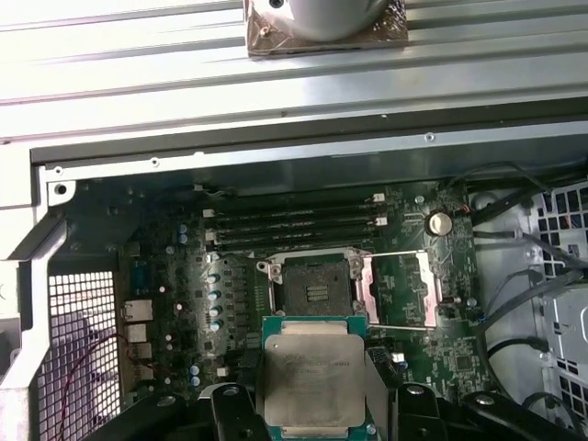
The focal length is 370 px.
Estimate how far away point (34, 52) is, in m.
0.372
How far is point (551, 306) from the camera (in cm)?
24.0
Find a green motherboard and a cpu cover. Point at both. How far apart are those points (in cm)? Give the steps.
Green motherboard: pixel (183, 304), depth ≈ 32.2 cm
Cpu cover: pixel (402, 289), depth ≈ 32.1 cm
Gap in the image plane ≈ 19.4 cm
Depth gap = 32.2 - 32.1 = 0.1 cm
Total distance = sqrt(gap in the image plane^2 + depth gap^2) = sqrt(19.4^2 + 0.1^2) = 19.4 cm
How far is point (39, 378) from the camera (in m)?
0.204
